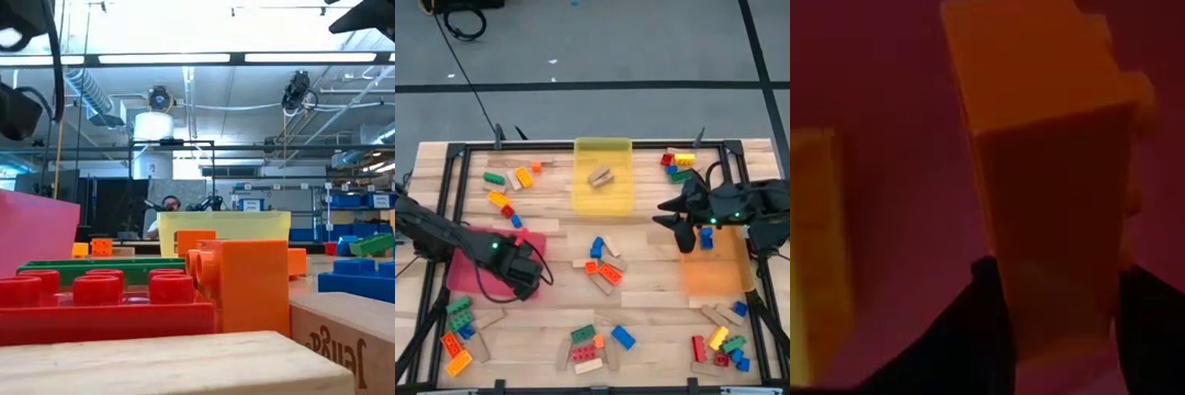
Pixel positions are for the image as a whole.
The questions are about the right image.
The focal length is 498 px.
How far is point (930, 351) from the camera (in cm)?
6.4
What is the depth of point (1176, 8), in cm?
13.4
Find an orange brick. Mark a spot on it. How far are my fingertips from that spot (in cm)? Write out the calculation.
Where the fingertips would meet: at (1069, 282), depth ≈ 11.0 cm
Orange brick: at (1043, 162), depth ≈ 6.1 cm
Ahead = object depth - fingertip depth = 6.1 - 11.0 = -4.9 cm
Right of the fingertips ≈ -0.8 cm
Down from the fingertips ≈ -2.3 cm
Distance = √(ahead² + right² + down²) = √((-4.9)² + (-0.8)² + (-2.3)²) = 5.5 cm
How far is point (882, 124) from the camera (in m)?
0.15
